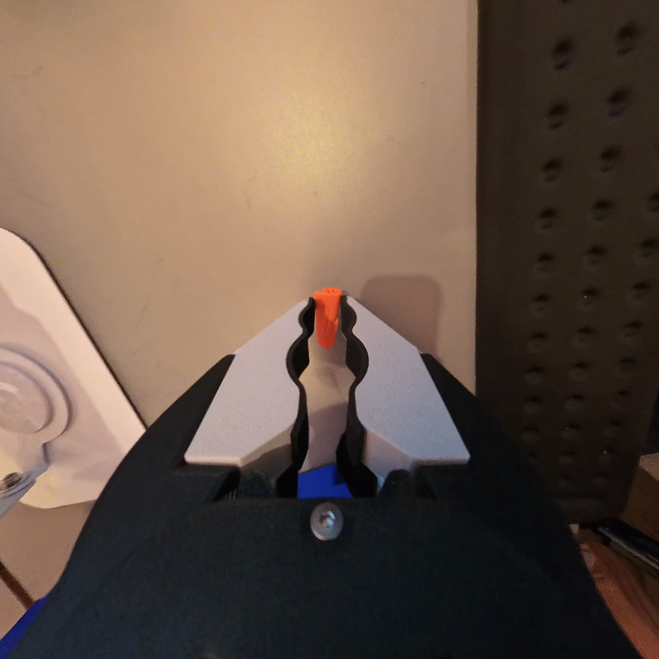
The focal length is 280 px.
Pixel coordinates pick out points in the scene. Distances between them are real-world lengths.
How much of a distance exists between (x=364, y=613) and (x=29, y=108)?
26.6cm

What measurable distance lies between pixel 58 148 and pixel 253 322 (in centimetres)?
14.9

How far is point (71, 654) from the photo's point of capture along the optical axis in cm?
3.6

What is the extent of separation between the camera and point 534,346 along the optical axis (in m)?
0.16

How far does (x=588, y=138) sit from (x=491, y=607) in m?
0.18

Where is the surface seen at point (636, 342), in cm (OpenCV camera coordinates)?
(17.1, 0.7, 15.4)

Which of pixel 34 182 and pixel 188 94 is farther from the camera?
pixel 34 182

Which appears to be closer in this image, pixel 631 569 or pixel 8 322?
pixel 8 322

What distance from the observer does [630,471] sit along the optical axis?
184mm

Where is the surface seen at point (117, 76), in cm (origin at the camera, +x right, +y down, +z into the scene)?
(-11.3, -13.5, 14.7)

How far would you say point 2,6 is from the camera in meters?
0.14

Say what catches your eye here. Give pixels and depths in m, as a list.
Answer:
- grey table (231,142): 0.154 m
- dark perforated panel (577,249): 0.141 m

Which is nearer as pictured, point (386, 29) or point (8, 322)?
point (386, 29)

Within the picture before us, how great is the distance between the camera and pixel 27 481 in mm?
225

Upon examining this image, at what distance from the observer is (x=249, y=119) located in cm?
15.0

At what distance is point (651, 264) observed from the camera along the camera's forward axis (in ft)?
0.46

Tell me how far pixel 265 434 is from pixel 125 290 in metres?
0.18

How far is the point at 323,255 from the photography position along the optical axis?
17.1 centimetres
